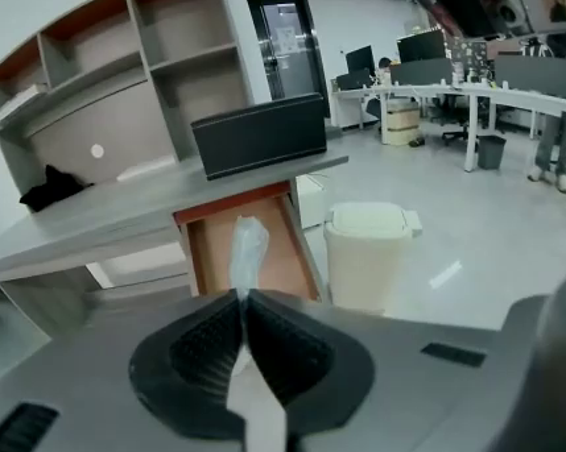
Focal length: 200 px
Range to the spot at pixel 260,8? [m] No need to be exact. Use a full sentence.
Relative to the camera, the spot at pixel 260,8 sits at a depth of 2.05 metres.
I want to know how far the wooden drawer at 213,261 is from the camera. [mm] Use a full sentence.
Relative to the camera, the wooden drawer at 213,261 sits at a depth of 351 millimetres.
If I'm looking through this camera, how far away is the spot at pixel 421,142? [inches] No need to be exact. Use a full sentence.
Looking through the camera, the spot at pixel 421,142 is about 90 inches away.
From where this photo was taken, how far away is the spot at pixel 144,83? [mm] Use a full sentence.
The spot at pixel 144,83 is at a depth of 426 millimetres.
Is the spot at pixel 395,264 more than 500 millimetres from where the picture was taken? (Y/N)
Y
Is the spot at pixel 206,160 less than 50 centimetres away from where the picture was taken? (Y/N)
Y
